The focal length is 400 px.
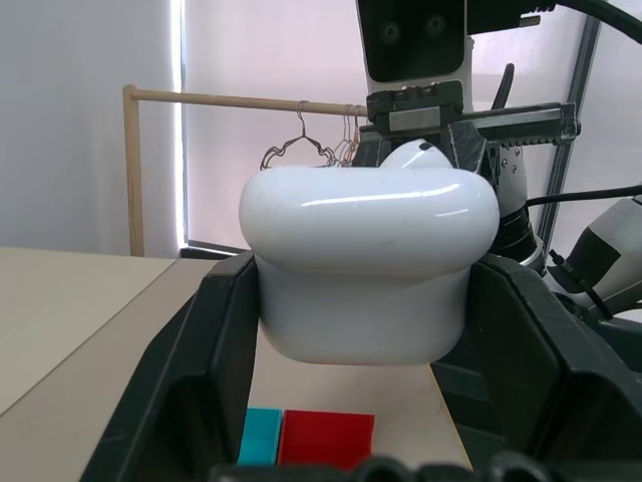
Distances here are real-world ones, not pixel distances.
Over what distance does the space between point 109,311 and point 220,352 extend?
0.570 metres

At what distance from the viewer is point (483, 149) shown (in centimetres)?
12.7

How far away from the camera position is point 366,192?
0.078m

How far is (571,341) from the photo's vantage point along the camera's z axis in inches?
2.47

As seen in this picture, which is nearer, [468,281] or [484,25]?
[468,281]

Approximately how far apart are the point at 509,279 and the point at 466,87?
11.0 cm

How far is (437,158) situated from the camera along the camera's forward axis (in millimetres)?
108

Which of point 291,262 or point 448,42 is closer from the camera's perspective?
point 291,262

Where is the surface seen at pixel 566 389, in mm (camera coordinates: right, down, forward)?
(38, 23, 61)

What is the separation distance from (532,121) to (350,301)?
0.106 meters

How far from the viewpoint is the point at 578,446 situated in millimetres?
63

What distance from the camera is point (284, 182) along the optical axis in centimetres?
8.1

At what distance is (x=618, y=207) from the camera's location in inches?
12.15

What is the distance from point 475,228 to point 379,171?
0.075ft

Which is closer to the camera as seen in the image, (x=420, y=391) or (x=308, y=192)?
(x=308, y=192)

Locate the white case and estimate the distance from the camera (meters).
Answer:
(370, 263), 0.080 meters

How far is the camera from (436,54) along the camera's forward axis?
15.2 cm

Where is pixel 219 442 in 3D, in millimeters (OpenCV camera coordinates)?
(-18, 35, 68)
